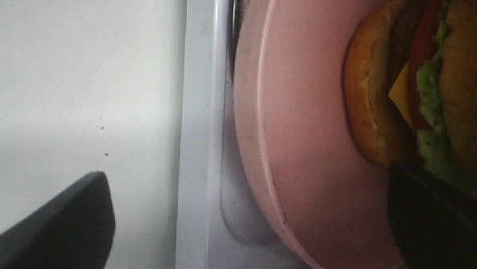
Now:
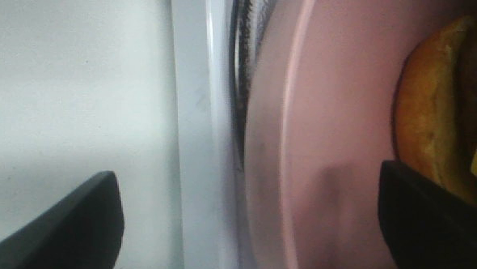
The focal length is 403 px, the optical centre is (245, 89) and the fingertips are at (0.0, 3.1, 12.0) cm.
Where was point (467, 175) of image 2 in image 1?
[387, 101]
